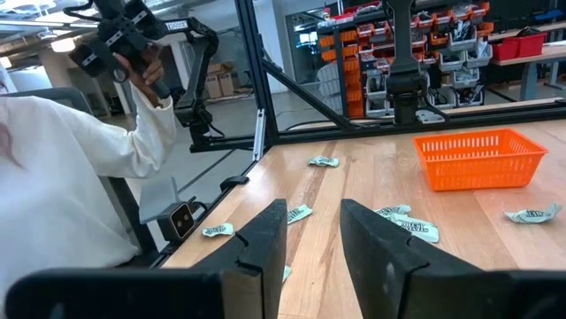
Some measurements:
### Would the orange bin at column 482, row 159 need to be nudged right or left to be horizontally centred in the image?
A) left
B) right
A

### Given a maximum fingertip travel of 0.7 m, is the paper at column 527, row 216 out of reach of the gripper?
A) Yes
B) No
B

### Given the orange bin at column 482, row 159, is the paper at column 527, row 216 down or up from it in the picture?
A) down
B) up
A

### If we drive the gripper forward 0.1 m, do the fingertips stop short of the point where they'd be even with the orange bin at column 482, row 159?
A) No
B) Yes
B

